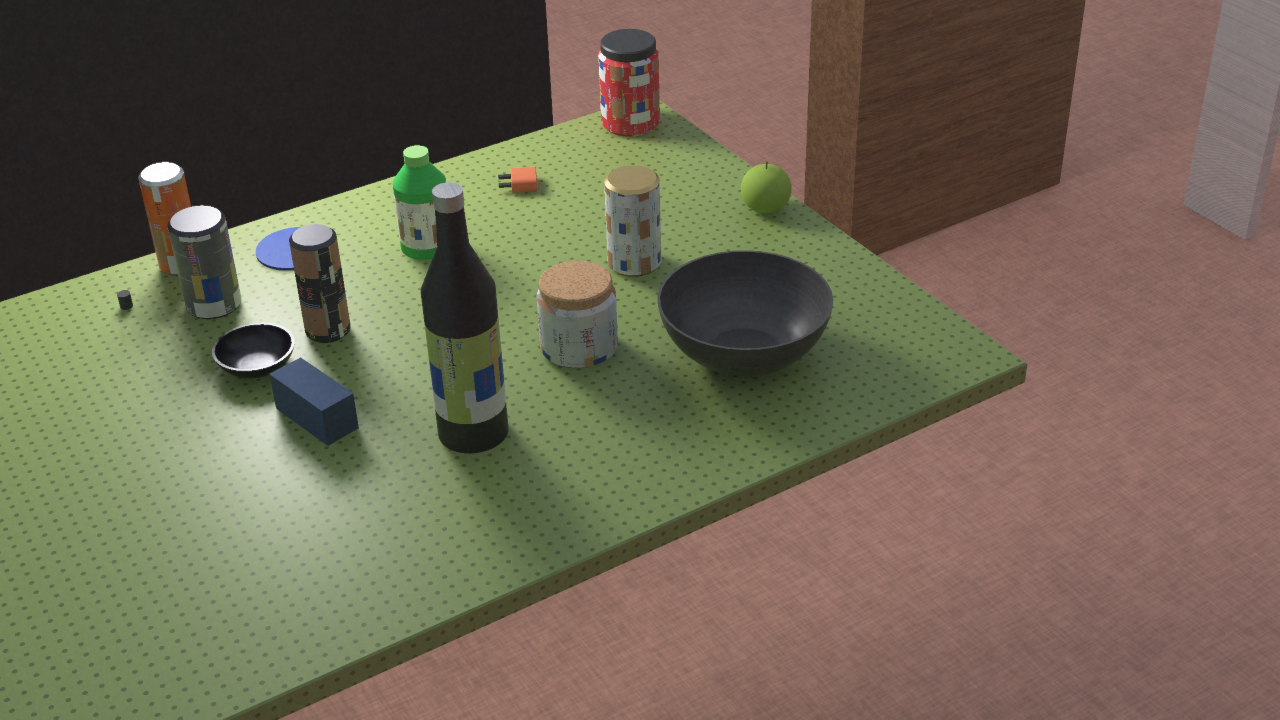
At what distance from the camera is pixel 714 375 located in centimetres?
189.2

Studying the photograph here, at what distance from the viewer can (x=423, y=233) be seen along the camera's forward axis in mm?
2076

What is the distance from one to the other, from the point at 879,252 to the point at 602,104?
1.394 metres

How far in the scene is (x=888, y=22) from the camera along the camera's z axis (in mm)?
3271

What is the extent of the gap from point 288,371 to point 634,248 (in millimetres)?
445

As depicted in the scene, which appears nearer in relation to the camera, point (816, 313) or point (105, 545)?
point (105, 545)

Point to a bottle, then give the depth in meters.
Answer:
[416, 203], 2.050 meters

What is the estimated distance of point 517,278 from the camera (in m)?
2.059

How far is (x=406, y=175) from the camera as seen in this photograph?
80.55 inches

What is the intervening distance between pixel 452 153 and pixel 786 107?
160.8 cm

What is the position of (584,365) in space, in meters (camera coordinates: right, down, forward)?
(-0.062, 0.006, 1.900)

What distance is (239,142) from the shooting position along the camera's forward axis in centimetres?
248.8

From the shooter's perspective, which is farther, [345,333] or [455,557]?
[345,333]

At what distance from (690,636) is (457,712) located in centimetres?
39.3

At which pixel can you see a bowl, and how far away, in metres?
[253,350], 1.945 metres

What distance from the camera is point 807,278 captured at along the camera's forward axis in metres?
1.934

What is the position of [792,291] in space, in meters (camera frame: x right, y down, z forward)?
(0.176, -0.079, 1.952)

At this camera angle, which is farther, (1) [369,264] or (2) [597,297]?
(1) [369,264]

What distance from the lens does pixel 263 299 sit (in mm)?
2036
